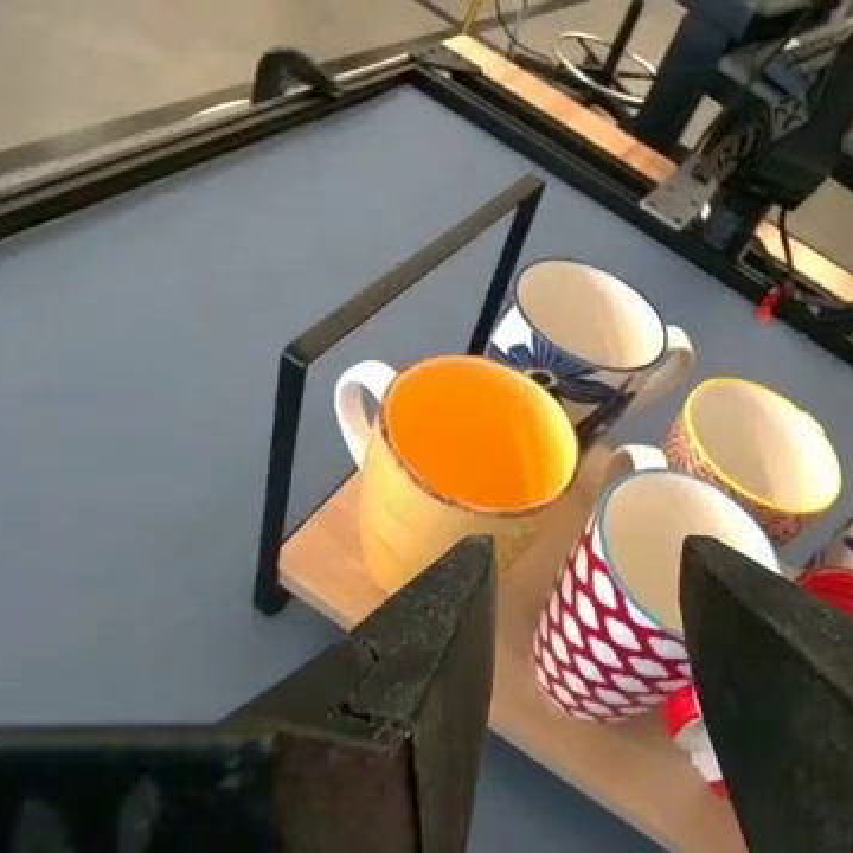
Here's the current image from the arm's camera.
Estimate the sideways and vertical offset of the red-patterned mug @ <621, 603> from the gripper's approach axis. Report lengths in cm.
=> It's 2.8 cm right and 10.5 cm down.
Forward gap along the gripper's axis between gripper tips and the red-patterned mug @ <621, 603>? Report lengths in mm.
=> Still 156 mm.
